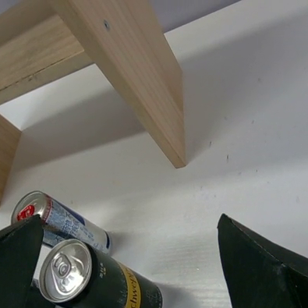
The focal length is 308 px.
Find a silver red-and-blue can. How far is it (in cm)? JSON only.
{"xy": [59, 222], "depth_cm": 33.9}
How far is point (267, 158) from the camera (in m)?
0.373
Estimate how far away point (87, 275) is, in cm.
24.1
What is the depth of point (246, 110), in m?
0.421
